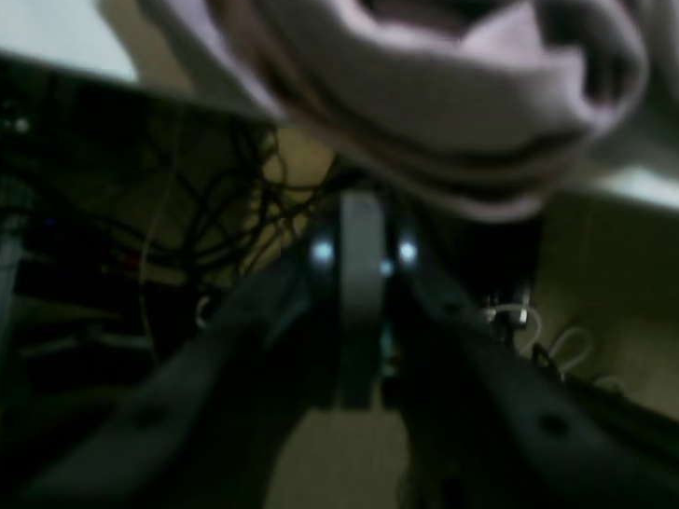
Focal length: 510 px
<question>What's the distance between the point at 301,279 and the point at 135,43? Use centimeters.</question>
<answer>12.8</answer>
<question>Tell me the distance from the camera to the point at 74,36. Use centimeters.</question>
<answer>17.7</answer>
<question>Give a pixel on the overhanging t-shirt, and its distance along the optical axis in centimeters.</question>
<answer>489,59, 10.4 cm</answer>
